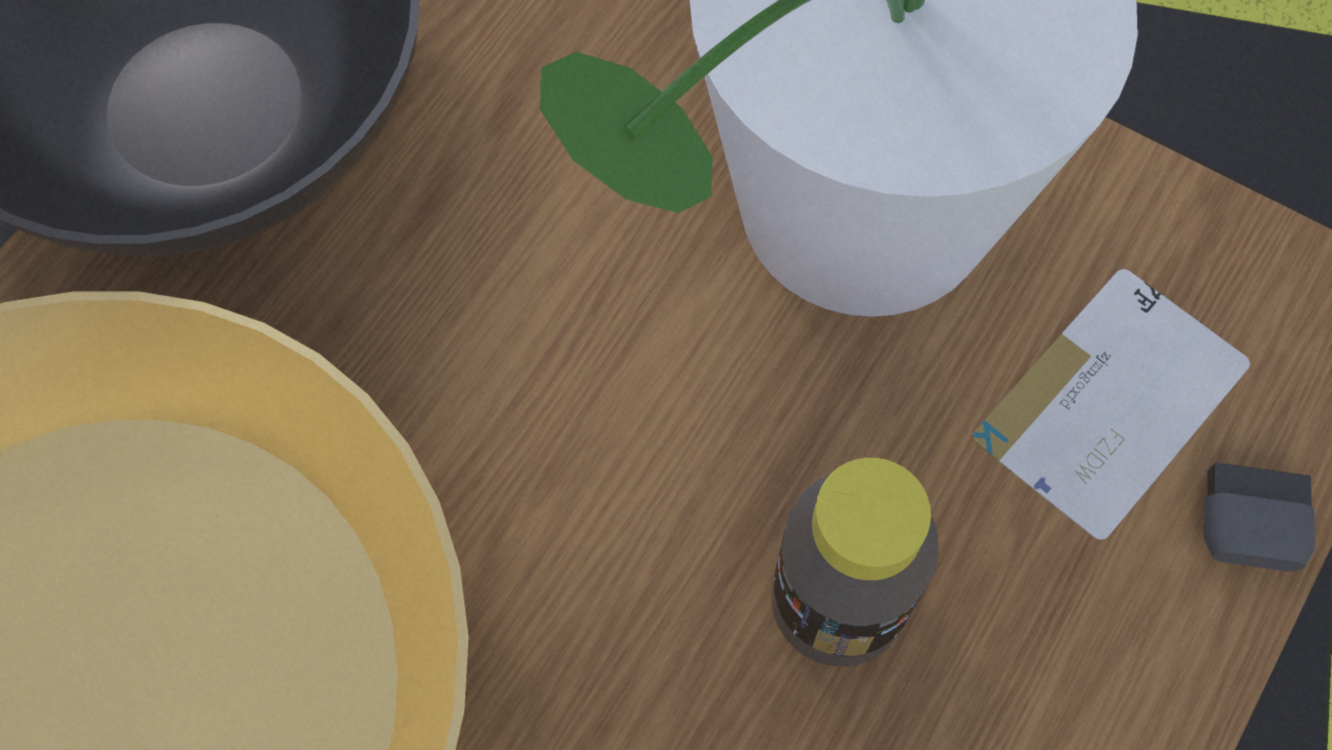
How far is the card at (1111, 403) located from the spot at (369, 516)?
Best guess: 9.7 in.
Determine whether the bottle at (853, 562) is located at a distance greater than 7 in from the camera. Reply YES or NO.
YES.
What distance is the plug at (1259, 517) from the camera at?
18.5 in.
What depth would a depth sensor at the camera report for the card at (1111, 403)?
It's 19.6 in away.
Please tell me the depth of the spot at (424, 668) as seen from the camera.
Somewhere near 17.4 in.
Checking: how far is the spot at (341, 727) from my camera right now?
The depth is 17.9 in.
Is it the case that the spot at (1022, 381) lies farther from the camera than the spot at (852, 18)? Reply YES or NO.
YES.
